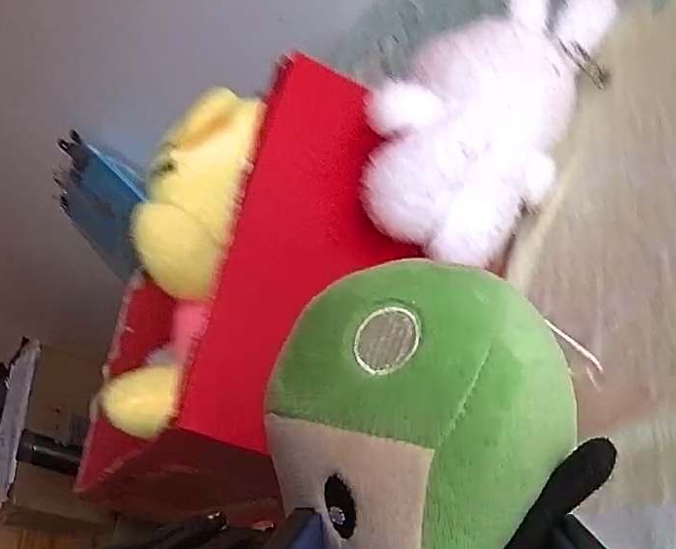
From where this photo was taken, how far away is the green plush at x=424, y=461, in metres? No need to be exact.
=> 0.13 metres
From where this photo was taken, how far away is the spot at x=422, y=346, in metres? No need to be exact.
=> 0.14 metres
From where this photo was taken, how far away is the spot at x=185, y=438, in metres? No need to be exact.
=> 0.27 metres
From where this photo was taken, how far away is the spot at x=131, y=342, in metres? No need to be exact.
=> 0.55 metres
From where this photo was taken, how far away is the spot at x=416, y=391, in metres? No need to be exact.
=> 0.13 metres
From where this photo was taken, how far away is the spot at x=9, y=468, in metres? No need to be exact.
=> 1.37 metres
